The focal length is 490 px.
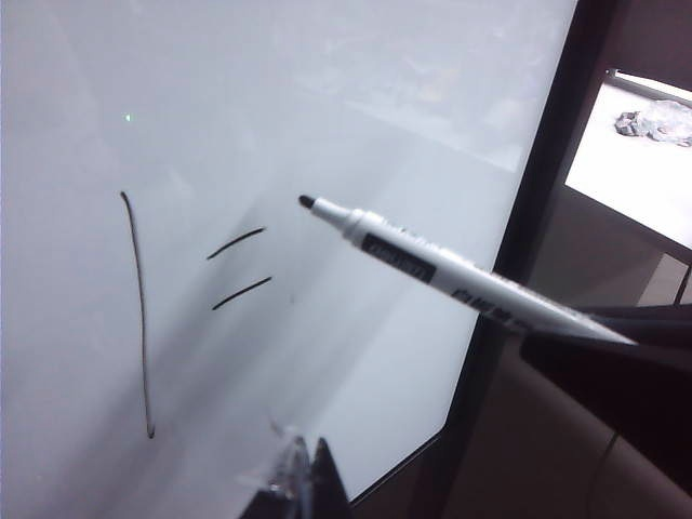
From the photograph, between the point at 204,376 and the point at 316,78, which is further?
the point at 204,376

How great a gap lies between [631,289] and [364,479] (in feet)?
4.830

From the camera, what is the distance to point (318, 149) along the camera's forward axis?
212 millimetres

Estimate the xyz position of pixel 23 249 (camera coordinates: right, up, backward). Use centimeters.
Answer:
(-10.4, 0.4, -15.4)

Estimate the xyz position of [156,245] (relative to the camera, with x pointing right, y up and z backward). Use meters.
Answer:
(-0.074, 0.006, -0.184)

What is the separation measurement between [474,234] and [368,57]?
0.581 feet

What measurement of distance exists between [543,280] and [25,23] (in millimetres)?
1511

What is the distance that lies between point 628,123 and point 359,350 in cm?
103.0

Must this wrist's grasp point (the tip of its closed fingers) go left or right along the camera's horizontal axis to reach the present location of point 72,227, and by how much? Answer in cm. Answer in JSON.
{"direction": "left", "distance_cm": 8.2}

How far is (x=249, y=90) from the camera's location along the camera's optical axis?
0.178 meters

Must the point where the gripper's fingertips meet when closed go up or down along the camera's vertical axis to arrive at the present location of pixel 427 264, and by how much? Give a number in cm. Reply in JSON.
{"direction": "up", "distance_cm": 3.7}

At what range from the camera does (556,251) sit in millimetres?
1420

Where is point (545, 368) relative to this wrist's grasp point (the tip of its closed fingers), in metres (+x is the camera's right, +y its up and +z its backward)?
(0.074, 0.002, -0.072)

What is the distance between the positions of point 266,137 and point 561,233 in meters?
1.339

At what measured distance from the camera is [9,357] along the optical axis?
6.63 inches

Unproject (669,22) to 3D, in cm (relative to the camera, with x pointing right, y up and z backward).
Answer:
(85.1, 64.6, -132.4)

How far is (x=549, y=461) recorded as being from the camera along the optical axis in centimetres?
126.2

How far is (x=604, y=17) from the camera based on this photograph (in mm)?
293

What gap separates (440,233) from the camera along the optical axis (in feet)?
1.039

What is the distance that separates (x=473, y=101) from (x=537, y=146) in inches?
3.74

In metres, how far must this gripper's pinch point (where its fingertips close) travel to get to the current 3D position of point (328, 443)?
0.283

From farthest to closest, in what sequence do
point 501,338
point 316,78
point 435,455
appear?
point 435,455
point 501,338
point 316,78

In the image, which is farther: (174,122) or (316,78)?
(316,78)

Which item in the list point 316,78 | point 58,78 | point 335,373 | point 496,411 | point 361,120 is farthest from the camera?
point 496,411

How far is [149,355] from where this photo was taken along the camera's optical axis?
209 millimetres

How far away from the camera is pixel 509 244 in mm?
390

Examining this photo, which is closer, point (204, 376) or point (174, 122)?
point (174, 122)
